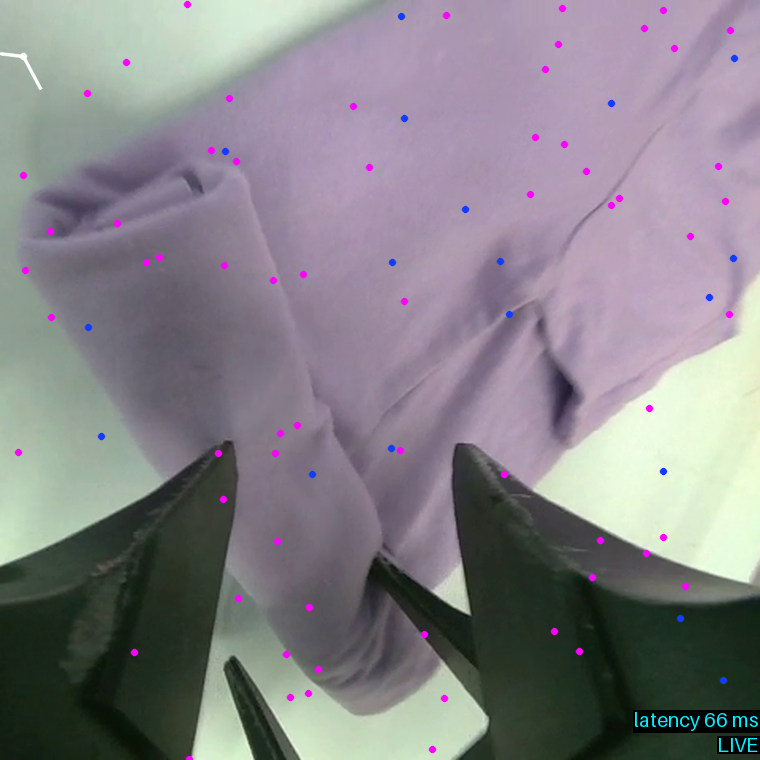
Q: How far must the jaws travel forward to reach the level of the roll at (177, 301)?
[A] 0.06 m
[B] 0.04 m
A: B
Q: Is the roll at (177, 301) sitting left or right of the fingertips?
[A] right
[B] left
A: B
